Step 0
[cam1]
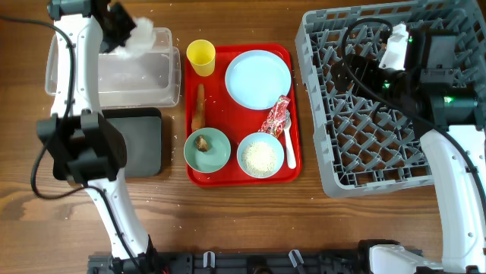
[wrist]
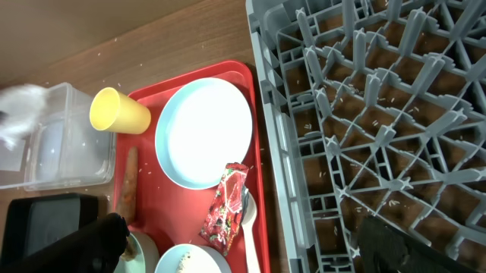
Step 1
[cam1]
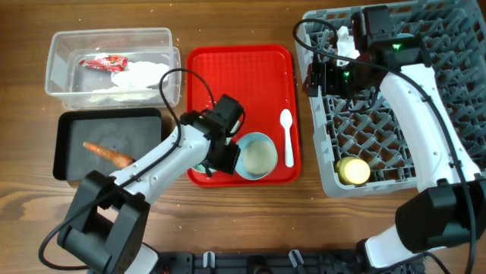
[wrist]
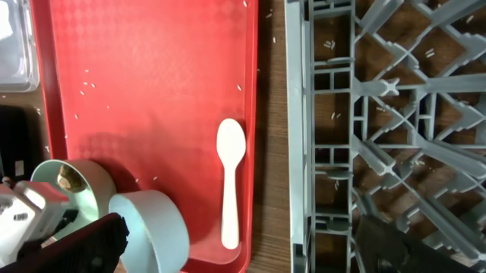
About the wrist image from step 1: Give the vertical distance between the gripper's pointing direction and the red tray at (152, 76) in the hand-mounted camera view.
14mm up
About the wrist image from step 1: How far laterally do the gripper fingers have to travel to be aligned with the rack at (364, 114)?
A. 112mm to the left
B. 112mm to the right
B
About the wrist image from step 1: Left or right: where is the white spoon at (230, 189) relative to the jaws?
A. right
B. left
B
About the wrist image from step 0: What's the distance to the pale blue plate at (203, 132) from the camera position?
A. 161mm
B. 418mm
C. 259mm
B
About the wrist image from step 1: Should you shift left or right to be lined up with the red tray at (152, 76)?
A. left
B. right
A
